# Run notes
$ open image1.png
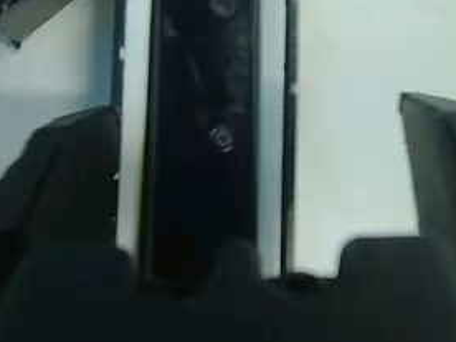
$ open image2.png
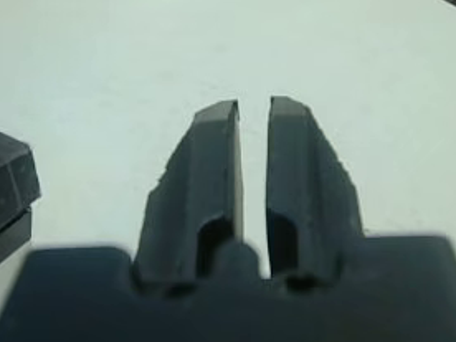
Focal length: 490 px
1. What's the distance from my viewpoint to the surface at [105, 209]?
24 cm.
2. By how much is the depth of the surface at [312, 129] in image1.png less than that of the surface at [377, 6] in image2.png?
34 cm.
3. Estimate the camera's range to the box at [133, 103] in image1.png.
12 cm.
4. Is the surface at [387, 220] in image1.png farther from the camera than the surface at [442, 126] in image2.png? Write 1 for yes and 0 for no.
0
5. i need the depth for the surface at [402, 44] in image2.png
45 cm.
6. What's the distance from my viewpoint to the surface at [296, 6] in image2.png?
44 cm.
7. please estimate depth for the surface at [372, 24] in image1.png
16 cm.
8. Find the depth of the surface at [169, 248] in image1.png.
13 cm.
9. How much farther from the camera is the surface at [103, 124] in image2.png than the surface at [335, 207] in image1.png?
12 cm.
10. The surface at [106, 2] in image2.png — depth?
36 cm.
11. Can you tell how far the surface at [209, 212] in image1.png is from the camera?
13 cm.
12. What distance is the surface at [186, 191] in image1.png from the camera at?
13 cm.
